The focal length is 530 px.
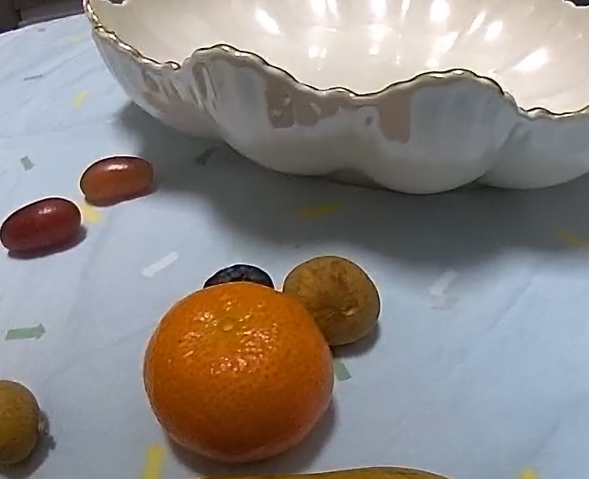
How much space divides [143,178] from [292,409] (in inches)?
5.21

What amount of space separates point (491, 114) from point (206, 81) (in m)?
0.083

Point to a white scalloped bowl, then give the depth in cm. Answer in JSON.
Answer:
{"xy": [401, 130], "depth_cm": 15.0}

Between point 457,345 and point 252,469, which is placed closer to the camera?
point 252,469

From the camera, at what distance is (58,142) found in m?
0.252

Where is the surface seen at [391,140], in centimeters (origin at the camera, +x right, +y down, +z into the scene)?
(2.8, -3.0, 15.5)

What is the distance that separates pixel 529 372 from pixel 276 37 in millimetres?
262

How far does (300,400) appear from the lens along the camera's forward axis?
114mm

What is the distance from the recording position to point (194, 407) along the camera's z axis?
4.39 inches

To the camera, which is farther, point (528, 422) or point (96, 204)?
point (96, 204)

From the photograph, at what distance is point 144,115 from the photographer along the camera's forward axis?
26.7 cm

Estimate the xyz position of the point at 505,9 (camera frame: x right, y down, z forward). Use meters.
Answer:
(0.133, -0.162, 0.313)

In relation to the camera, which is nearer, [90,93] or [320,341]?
[320,341]

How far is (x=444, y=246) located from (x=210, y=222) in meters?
0.086

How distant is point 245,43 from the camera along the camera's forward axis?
31.4 centimetres

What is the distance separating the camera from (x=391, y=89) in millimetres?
138

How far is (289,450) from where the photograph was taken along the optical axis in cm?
12.8

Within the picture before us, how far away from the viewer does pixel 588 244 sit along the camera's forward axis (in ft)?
0.619
